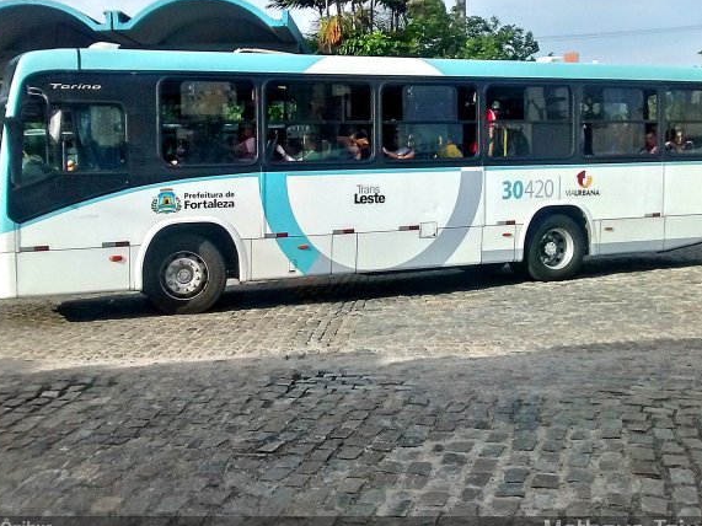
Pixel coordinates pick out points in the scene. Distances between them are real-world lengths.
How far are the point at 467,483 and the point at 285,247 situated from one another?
649 cm

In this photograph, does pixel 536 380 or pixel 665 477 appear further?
pixel 536 380

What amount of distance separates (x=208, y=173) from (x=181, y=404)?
461 centimetres

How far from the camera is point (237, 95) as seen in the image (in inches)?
425

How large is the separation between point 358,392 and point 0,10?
12418 millimetres

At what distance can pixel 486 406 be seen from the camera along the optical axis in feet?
20.7

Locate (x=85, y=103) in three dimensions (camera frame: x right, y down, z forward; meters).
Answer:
(-3.05, -1.83, 10.13)

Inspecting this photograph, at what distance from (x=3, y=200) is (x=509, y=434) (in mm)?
6753

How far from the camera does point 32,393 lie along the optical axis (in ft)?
23.1

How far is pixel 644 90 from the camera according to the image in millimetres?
13339

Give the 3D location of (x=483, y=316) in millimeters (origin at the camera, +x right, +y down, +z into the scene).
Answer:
(1546, 622, 10257)

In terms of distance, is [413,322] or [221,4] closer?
[413,322]

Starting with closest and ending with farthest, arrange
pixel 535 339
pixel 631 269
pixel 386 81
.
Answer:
pixel 535 339, pixel 386 81, pixel 631 269

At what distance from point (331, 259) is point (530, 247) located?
319 centimetres

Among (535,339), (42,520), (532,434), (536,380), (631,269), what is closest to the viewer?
(42,520)

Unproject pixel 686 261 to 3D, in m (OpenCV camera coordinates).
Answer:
(5.75, -0.03, 15.06)

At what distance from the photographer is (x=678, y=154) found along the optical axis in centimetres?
1353

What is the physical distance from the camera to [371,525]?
4430mm

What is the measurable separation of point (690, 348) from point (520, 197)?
466cm

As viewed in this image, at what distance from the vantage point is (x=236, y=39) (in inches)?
738

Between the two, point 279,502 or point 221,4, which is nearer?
point 279,502

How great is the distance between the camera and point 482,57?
21.0 meters

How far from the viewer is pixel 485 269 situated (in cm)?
1447
